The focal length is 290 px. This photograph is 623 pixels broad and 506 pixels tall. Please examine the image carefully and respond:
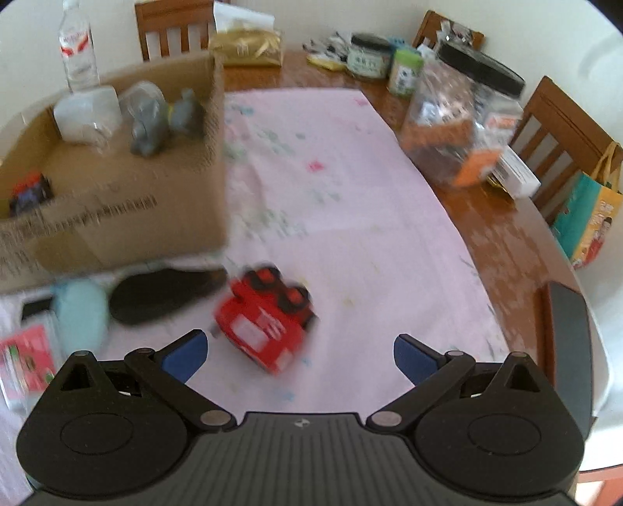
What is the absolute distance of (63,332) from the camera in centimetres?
13.7

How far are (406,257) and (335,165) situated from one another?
0.116m

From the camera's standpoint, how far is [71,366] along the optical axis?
66mm

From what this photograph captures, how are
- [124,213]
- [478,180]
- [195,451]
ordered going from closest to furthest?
[195,451] < [124,213] < [478,180]

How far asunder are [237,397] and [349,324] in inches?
3.32

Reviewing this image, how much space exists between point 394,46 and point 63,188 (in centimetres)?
51.9

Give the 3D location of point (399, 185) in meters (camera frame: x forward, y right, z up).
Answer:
(0.261, 0.094, 0.078)

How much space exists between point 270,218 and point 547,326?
0.868 ft

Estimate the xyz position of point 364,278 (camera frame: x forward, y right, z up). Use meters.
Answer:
(0.203, 0.044, -0.009)

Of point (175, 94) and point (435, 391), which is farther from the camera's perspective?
point (175, 94)

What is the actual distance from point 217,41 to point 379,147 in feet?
1.186

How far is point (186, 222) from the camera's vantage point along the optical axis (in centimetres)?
16.5

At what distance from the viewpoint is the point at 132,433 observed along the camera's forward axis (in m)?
0.045

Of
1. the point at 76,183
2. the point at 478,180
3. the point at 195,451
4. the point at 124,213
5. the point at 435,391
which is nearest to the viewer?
the point at 195,451

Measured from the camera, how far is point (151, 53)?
2.689 feet

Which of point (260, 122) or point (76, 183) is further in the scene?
point (260, 122)

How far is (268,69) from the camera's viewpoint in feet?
1.347

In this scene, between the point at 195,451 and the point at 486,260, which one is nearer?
the point at 195,451

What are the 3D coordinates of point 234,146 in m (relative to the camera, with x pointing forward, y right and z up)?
(0.274, -0.069, 0.124)

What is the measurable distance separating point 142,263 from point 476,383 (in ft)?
0.693

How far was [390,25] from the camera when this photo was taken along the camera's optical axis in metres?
0.981

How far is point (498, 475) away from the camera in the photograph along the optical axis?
0.106 ft

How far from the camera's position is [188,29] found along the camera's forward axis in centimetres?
79.9
